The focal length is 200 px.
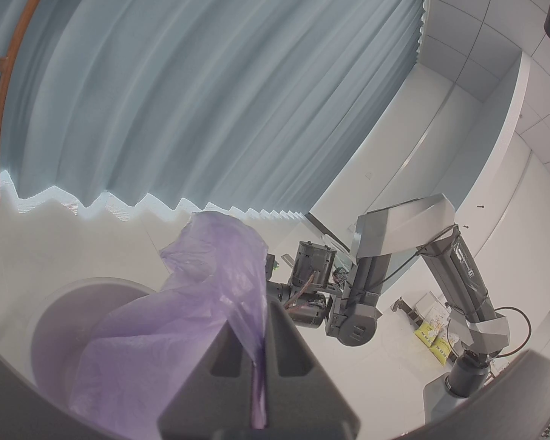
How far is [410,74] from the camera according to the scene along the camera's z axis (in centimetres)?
198.0

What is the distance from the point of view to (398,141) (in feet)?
7.15

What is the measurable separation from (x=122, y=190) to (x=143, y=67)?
446 millimetres

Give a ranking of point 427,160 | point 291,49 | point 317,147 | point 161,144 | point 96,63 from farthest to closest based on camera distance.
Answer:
point 427,160, point 317,147, point 291,49, point 161,144, point 96,63

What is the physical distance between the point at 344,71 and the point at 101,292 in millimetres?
1481

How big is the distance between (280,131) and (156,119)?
0.69 meters

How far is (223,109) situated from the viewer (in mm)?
652

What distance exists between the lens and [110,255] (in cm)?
45.9

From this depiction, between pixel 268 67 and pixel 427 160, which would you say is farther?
pixel 427 160

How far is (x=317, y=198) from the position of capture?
252.3 cm

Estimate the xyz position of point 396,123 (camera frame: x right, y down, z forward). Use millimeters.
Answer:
(1623, -1206, 2161)

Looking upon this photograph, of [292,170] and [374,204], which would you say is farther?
[374,204]

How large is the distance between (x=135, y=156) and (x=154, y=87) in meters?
0.24

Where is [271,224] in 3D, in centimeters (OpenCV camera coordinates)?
(-3.1, 3.9, 156.3)

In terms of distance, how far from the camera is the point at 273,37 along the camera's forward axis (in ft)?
1.82

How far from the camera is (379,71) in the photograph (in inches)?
51.75

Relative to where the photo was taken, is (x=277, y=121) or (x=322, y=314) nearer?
(x=322, y=314)

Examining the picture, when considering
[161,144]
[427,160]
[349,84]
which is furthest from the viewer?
[427,160]

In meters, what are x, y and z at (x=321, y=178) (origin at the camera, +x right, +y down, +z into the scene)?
(0.516, -0.444, 2.101)

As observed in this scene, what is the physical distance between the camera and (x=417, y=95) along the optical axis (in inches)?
78.43

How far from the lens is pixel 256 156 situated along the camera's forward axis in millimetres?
1035

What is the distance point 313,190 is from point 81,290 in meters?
2.16

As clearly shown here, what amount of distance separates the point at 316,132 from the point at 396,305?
202.0 cm
